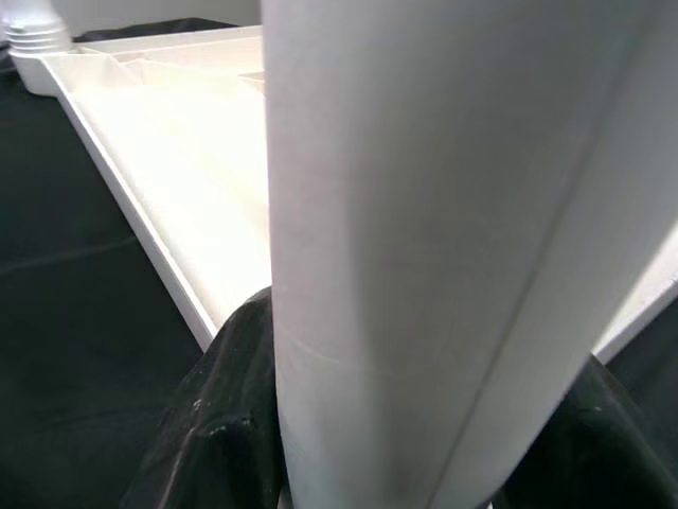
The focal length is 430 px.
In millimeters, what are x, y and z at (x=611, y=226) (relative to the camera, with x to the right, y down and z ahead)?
(34, -3, 53)

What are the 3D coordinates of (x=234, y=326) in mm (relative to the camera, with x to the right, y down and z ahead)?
(-16, 12, 67)

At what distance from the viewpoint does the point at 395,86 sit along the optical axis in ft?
0.150

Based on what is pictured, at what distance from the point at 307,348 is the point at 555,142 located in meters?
0.038

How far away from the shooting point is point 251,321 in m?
0.067

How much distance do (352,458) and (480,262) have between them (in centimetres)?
3.1

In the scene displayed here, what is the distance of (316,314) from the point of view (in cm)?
5.4

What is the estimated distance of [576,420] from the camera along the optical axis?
0.193 feet

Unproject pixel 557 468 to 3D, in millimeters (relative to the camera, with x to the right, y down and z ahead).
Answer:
(30, 30, 59)

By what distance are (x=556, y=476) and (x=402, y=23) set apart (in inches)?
2.40

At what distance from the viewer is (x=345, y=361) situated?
0.174 ft

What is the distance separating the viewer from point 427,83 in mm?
45

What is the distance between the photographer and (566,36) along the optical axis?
0.041 meters

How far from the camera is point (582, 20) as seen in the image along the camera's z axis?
0.040 meters

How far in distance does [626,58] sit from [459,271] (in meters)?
0.028

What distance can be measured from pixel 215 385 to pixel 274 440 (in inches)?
0.46

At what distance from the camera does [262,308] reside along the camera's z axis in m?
0.070
